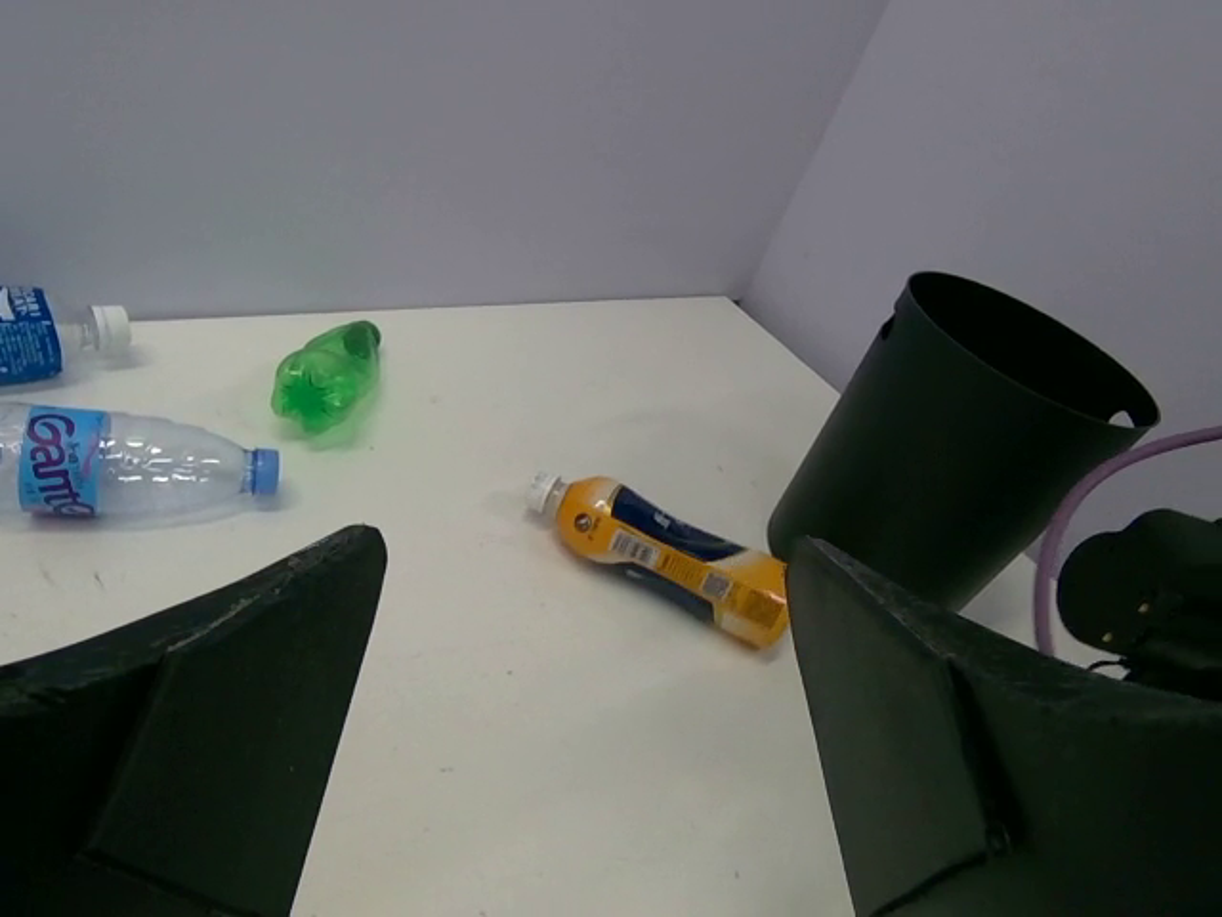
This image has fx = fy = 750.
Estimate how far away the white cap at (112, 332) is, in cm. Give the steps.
True size ~ 3.3 cm
Edge pixels: (109, 306), (115, 351)
Size in the image = sqrt((115 - 109)**2 + (351 - 306)**2) = 45 px
Depth = focal length * true size / size in the image = 750 * 3.3 / 45 = 55.0 cm
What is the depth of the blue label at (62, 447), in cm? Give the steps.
True size ~ 6.3 cm
Edge pixels: (55, 515), (67, 409)
Size in the image = sqrt((67 - 55)**2 + (515 - 409)**2) = 107 px
Depth = focal length * true size / size in the image = 750 * 6.3 / 107 = 44.2 cm
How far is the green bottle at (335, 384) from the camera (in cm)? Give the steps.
True size ~ 5.7 cm
Edge pixels: (308, 344), (352, 409)
Size in the image = sqrt((352 - 308)**2 + (409 - 344)**2) = 78 px
Depth = focal length * true size / size in the image = 750 * 5.7 / 78 = 54.8 cm
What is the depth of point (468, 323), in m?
0.783
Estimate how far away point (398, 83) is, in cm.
61.1
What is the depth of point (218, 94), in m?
0.543
